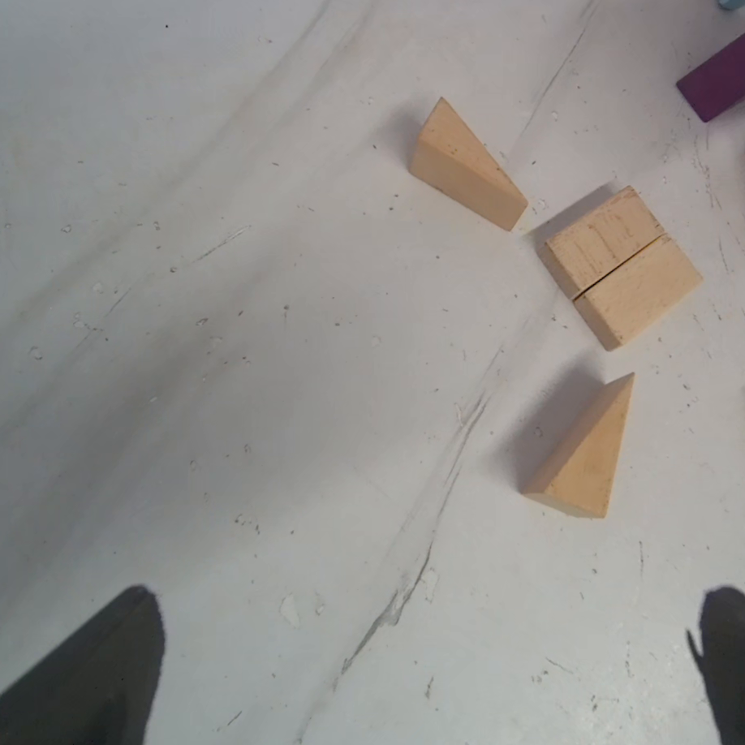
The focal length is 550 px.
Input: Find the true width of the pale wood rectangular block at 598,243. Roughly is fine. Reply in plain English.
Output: The width of the pale wood rectangular block at 598,243 is 3 cm.
